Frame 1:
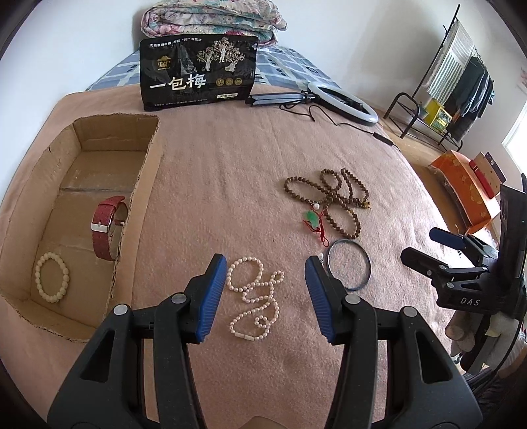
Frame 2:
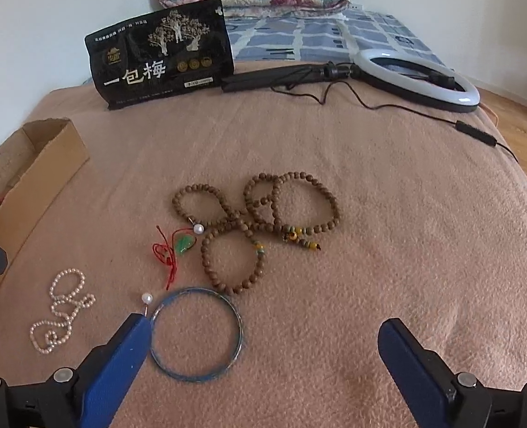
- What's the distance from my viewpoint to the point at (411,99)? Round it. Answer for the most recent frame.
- Around 38 cm
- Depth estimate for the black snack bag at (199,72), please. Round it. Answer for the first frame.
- Around 31 cm
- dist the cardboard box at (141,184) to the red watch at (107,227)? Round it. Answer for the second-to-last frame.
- Around 6 cm
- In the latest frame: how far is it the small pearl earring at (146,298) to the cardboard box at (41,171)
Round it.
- Around 21 cm
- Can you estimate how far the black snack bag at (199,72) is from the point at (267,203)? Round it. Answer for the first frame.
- Around 29 cm
